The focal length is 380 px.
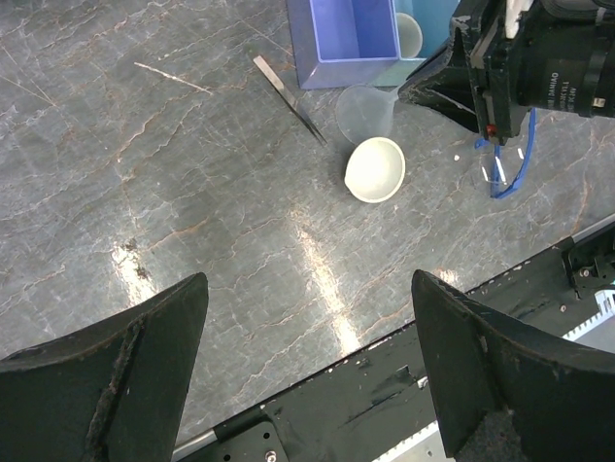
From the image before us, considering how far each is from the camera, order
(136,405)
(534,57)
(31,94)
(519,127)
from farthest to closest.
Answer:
(31,94)
(519,127)
(534,57)
(136,405)

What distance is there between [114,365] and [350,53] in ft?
1.256

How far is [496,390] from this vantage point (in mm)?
79

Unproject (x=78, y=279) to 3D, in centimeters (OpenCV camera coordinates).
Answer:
(-19.4, 4.1, 32.2)

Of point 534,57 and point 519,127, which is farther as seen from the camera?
point 519,127

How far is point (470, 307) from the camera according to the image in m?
0.101

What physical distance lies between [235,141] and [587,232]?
0.470 m

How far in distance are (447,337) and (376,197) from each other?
0.947 ft

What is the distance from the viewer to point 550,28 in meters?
0.196

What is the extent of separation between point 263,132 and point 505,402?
330 millimetres

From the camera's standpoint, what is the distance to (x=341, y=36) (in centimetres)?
38.6

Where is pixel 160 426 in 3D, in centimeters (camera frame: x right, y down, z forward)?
(-4.0, 5.3, 10.3)

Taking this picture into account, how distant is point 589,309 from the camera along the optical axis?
0.492 meters

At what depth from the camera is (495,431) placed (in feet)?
0.261

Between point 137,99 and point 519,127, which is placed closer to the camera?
point 519,127

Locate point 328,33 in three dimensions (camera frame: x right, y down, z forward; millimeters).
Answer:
(22, -199, 382)

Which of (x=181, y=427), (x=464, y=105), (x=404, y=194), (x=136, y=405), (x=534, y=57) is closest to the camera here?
(x=136, y=405)

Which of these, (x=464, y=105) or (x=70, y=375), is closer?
(x=70, y=375)

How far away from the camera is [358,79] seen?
1.208 feet

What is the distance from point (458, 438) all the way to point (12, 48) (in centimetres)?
40.2

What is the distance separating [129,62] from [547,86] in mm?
322

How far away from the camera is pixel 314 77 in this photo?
1.131 feet

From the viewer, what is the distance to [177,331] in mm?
116
